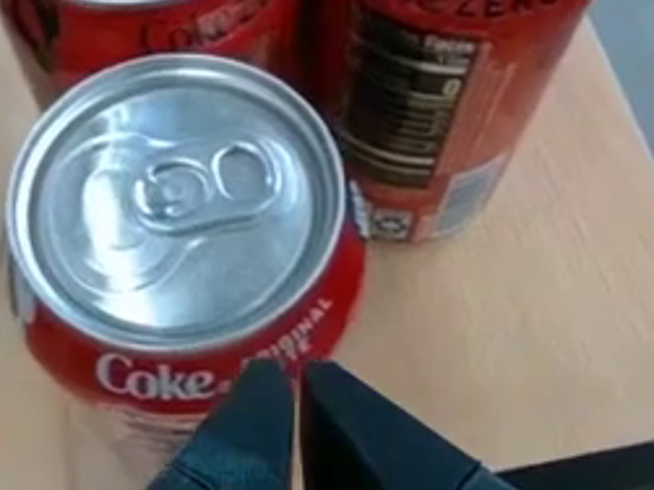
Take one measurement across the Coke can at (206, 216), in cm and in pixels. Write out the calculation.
Physical size ~ 5.8 cm
Endpoints: (24, 329), (330, 141)
Apparent size = sqrt((330 - 24)**2 + (329 - 141)**2) = 359 px
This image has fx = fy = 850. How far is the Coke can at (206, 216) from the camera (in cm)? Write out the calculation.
Distance from the camera = focal length * physical size / apparent size = 850 * 5.8 / 359 = 13.7 cm
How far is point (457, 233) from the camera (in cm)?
26.3
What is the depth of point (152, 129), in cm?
14.2
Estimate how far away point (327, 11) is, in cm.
18.3
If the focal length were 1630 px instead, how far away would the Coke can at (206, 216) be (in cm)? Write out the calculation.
Distance from the camera = focal length * physical size / apparent size = 1630 * 5.8 / 359 = 26.3 cm
